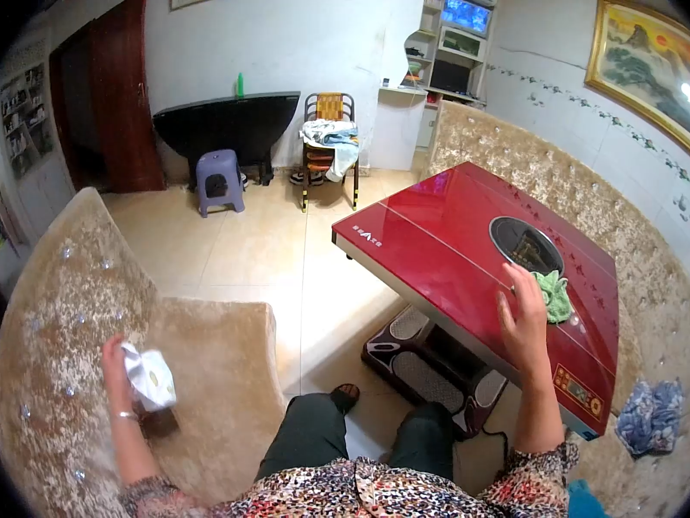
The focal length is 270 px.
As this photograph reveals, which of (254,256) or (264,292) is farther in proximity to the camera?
(254,256)

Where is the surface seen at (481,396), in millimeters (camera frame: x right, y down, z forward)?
(546, 556, 867)

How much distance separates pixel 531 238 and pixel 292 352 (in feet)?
7.05

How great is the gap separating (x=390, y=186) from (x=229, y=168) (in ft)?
4.30

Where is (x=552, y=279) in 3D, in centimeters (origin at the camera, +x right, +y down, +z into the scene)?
(49.3, 4.8, 48.9)

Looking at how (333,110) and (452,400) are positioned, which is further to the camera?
(333,110)

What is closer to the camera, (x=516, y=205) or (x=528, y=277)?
(x=528, y=277)

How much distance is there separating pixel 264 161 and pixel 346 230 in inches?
63.00

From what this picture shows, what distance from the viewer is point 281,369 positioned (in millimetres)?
1019

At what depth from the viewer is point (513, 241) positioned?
6.693 feet

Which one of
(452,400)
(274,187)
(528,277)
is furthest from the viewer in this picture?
(274,187)

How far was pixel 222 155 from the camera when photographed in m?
1.58

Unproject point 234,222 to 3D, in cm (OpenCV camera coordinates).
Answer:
(-76.2, -24.8, 170.8)

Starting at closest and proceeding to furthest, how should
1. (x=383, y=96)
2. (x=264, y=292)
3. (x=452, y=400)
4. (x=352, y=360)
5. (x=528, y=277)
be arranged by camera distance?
(x=528, y=277), (x=452, y=400), (x=352, y=360), (x=264, y=292), (x=383, y=96)

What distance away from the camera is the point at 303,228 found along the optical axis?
5.487 ft

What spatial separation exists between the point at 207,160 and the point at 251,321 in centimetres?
134.7

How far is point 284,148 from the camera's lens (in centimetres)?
189.2

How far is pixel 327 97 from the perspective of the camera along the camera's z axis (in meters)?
1.61

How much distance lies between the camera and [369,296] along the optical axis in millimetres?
1294

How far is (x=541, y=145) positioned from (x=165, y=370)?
6.936ft

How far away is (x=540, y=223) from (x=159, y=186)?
11.022 ft

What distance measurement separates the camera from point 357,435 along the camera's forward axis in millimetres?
810

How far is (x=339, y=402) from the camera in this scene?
36.78 inches
